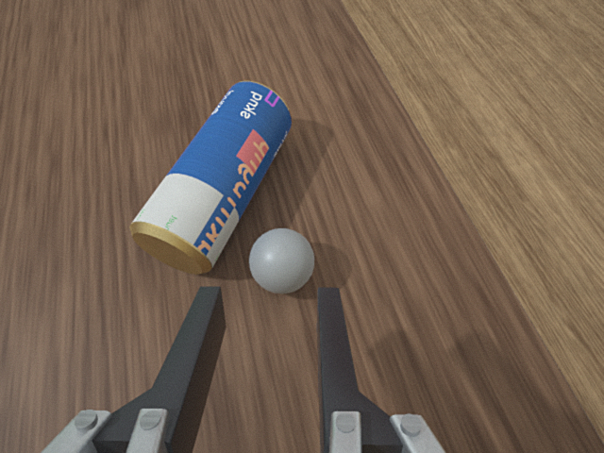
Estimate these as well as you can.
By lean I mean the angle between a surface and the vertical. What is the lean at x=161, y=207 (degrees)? 79 deg
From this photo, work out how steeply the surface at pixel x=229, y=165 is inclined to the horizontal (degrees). 33 deg
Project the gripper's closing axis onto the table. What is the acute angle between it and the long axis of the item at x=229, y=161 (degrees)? 69 deg
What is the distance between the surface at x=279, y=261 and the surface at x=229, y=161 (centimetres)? 7.0 centimetres
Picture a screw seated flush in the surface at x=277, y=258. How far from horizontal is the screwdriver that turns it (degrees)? 69 deg
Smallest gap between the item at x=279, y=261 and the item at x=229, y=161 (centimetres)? 1.7 centimetres
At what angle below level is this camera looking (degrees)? 60 deg
